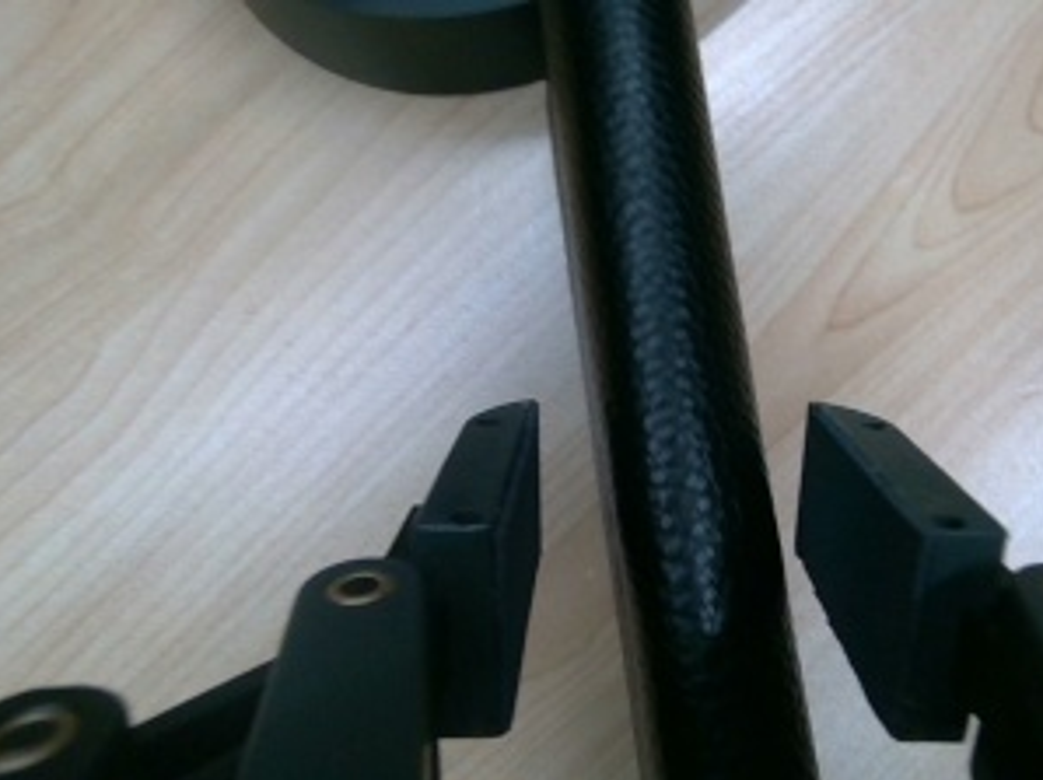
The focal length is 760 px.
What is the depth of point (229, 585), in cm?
18.4
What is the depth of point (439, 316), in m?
0.194
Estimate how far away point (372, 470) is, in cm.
18.8
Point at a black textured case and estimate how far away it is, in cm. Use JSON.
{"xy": [719, 704], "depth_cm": 8.6}
